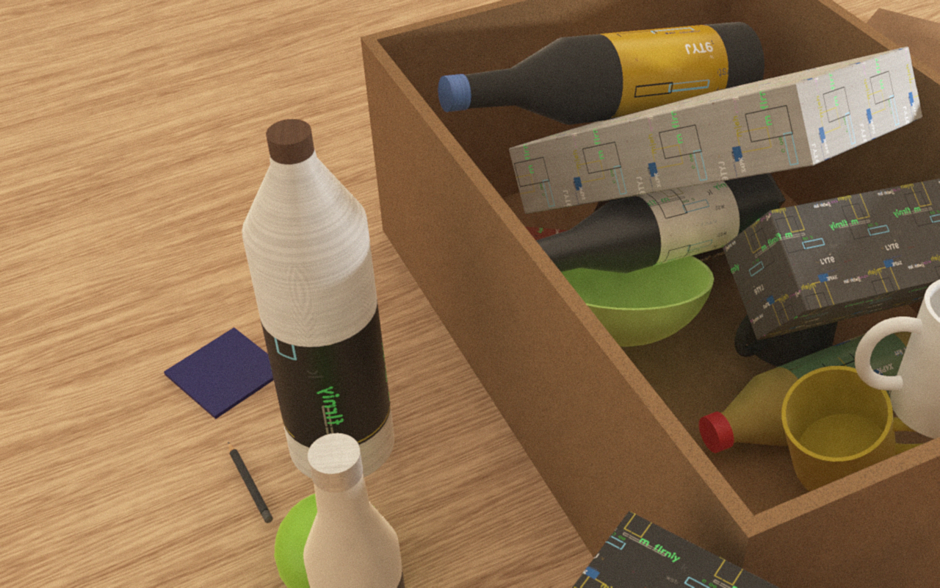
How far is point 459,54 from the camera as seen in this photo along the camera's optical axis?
109.2 centimetres

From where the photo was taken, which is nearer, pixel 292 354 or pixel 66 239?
pixel 292 354

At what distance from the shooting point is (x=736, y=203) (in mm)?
973

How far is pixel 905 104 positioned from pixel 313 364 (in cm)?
50.1

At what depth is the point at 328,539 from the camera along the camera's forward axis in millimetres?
707

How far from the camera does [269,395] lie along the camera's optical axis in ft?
3.38

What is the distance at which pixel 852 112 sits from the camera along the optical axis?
864 mm

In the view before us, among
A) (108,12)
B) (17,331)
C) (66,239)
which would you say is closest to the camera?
(17,331)

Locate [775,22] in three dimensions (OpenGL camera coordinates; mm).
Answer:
(293, 260, -1133)

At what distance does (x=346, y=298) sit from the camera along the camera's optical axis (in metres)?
0.83

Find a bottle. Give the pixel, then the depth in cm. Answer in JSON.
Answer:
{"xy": [662, 226], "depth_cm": 94.9}

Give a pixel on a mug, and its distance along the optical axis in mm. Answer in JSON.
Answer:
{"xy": [838, 425], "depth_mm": 918}

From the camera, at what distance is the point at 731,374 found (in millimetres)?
1024

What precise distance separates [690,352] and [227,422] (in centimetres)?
40.8

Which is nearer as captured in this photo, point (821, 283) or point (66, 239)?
point (821, 283)

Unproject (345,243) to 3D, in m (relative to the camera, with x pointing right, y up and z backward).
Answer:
(-0.085, 0.034, -0.809)

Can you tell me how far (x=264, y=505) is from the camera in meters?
0.93

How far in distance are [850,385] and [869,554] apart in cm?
19.4

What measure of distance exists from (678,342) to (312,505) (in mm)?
381
